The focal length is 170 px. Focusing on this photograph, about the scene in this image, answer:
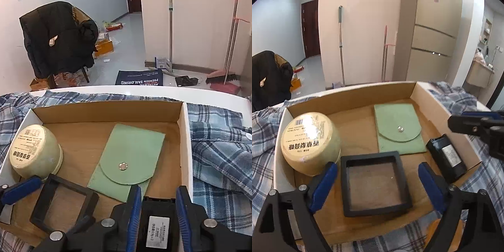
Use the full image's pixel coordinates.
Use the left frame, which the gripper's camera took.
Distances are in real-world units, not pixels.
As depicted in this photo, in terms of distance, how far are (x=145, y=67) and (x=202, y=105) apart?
5.171 ft

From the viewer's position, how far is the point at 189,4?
106.3cm

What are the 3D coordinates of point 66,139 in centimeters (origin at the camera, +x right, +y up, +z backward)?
(-9.0, -1.8, -25.0)

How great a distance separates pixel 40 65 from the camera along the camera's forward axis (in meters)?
1.348

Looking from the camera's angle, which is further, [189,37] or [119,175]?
[189,37]

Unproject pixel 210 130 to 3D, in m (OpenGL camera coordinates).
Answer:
(0.107, -0.004, -0.199)

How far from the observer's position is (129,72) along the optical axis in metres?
1.675

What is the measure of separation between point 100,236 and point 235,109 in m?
0.269

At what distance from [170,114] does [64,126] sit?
0.543 feet

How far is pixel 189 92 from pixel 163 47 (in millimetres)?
1390

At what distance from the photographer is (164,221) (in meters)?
0.140

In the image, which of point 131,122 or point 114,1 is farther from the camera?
point 114,1

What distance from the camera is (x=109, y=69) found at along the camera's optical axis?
5.954 feet

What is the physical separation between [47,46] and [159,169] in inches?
56.98

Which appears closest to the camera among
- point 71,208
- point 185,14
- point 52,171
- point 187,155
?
point 187,155

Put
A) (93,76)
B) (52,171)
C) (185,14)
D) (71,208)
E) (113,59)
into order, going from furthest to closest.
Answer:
(113,59), (93,76), (185,14), (52,171), (71,208)

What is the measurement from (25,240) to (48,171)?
100mm

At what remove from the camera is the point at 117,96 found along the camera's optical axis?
29.9 cm

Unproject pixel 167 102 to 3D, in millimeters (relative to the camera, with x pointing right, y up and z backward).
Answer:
(50, 30, -204)

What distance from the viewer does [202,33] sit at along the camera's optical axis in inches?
47.65

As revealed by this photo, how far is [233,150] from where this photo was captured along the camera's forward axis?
0.168 meters

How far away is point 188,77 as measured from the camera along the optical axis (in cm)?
146.7

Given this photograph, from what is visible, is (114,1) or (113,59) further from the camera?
(114,1)
